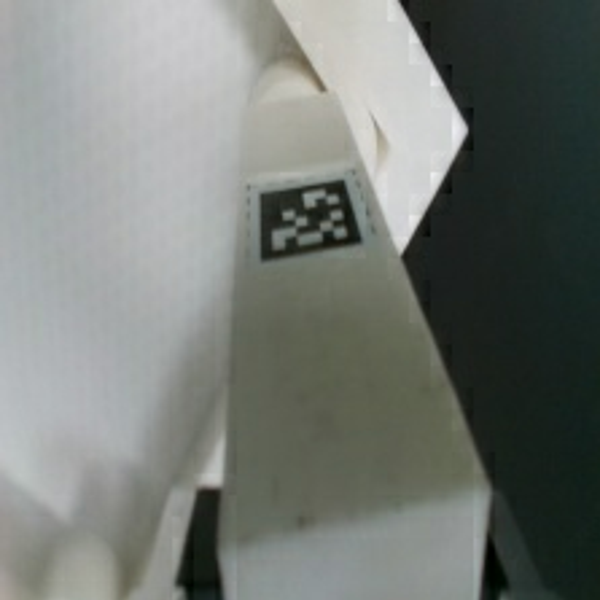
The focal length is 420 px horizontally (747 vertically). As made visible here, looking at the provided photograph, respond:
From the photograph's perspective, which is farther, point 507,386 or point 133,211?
point 507,386

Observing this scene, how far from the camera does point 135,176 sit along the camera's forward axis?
173mm

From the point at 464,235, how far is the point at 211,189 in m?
0.114

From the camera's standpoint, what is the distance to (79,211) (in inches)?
6.88

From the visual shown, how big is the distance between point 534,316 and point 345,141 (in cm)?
13.7

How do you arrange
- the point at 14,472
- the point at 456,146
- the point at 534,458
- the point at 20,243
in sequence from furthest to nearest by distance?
the point at 534,458, the point at 14,472, the point at 20,243, the point at 456,146

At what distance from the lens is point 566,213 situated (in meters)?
0.196

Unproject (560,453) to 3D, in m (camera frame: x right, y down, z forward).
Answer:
(0.143, 0.047, 0.232)

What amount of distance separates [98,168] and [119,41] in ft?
0.099

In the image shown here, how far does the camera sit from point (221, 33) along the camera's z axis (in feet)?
0.535

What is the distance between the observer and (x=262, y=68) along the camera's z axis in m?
0.168

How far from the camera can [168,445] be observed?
0.204m

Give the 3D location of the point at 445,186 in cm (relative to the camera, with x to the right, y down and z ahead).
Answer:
(6.5, -2.8, 18.8)

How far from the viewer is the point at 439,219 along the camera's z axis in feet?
0.628

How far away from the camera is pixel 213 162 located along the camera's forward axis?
0.573ft

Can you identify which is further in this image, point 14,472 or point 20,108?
point 14,472

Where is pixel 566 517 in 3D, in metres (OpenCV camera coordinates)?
(0.154, 0.071, 0.245)

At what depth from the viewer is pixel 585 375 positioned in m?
0.221

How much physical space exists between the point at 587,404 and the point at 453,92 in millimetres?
130

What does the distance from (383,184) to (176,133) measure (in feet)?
0.271

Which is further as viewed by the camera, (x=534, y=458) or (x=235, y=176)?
(x=534, y=458)

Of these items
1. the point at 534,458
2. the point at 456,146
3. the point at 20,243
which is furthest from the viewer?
the point at 534,458

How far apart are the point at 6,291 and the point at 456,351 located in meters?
0.203
